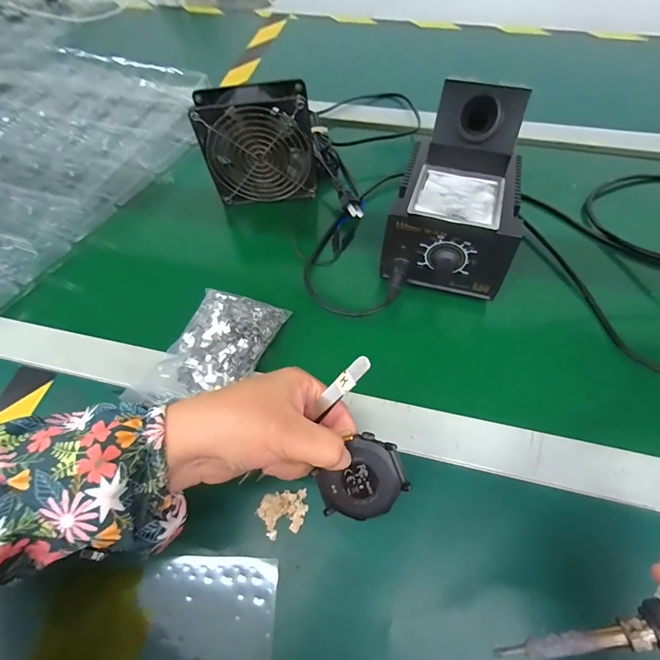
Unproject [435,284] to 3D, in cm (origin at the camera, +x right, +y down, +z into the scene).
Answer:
(10.6, -4.6, 37.9)

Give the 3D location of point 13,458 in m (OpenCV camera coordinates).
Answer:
(-0.161, 0.065, 0.192)

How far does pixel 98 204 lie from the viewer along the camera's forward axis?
1.495 ft

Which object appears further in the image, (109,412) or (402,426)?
(402,426)

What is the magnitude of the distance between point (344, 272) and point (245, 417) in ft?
0.848

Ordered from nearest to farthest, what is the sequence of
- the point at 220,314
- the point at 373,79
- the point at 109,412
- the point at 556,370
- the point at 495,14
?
the point at 109,412 → the point at 220,314 → the point at 556,370 → the point at 373,79 → the point at 495,14

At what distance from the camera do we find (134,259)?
1.748ft

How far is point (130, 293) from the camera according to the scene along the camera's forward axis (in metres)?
0.553

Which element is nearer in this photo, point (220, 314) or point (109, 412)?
point (109, 412)

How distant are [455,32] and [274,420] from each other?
2.779 ft

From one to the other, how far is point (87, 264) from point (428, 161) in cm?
42.0

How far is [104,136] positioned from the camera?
0.537 metres

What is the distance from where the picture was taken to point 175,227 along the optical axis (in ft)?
1.865

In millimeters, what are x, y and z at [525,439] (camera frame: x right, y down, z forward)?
(159, 90, 308)

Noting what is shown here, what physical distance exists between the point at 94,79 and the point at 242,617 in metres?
0.785

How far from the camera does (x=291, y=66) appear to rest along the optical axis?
719 mm

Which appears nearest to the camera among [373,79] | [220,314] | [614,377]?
[220,314]

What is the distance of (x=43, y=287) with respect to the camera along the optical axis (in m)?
0.427

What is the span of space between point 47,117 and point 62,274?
1.030 ft

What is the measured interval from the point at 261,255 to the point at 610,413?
0.467 m

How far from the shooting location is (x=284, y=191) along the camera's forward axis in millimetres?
467

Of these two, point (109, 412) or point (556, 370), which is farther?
point (556, 370)

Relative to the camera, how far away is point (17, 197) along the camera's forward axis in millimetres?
480
